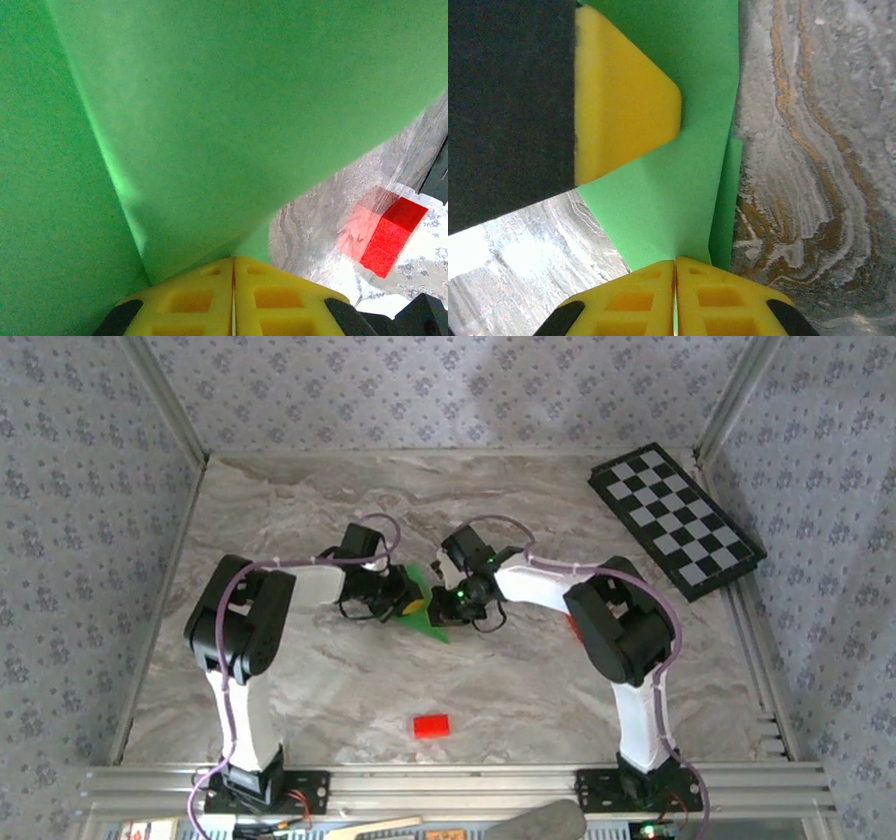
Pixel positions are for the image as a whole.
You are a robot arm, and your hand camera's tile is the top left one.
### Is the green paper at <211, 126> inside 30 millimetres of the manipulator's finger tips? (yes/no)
no

